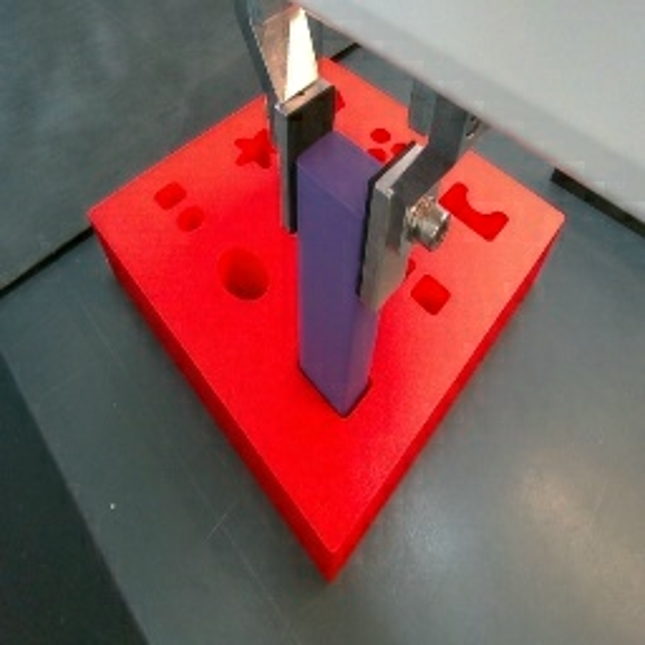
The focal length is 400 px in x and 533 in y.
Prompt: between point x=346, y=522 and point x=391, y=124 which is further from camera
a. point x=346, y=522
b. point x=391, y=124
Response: b

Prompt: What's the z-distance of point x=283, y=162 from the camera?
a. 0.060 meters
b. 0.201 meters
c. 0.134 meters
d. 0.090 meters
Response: c

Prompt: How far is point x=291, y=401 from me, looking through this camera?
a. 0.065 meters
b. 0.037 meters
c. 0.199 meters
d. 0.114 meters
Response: c

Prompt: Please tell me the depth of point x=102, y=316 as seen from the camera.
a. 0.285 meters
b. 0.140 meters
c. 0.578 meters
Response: a

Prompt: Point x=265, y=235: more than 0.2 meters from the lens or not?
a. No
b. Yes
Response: b

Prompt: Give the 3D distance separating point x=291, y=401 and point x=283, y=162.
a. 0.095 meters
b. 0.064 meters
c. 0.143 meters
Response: a

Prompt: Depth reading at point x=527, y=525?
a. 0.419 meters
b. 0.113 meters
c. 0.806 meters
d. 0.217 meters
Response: d

